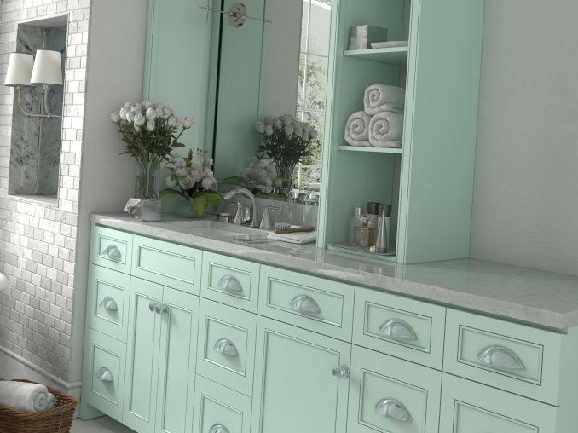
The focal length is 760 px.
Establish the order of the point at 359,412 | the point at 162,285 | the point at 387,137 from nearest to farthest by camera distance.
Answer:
the point at 359,412 → the point at 387,137 → the point at 162,285

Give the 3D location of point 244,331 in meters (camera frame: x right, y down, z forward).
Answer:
(-0.19, 0.49, 3.27)

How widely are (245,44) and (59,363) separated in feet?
6.85

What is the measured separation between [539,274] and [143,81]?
2.52 meters

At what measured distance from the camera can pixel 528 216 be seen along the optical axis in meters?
3.06

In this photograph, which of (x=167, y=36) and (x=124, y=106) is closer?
(x=124, y=106)

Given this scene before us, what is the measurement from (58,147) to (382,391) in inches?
114

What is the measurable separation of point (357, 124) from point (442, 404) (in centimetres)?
123

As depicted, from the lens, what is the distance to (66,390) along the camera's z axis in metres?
4.30

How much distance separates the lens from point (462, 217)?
3.21 meters

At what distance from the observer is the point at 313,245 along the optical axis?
3.41 m

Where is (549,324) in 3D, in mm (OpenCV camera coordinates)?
(762, 314, 2219)

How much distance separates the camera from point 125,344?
3974 mm

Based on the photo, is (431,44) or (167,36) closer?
(431,44)

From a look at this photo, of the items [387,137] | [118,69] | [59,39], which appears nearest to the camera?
[387,137]

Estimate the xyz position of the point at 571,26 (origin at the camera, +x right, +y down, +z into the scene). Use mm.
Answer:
(1111, -744, 2885)

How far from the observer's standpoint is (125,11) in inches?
167

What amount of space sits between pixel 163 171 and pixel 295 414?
1.91m

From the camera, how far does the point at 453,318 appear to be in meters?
2.47

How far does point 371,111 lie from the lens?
3151 mm

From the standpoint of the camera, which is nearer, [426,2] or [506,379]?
[506,379]

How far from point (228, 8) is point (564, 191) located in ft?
7.89

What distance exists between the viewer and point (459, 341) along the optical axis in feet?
8.07
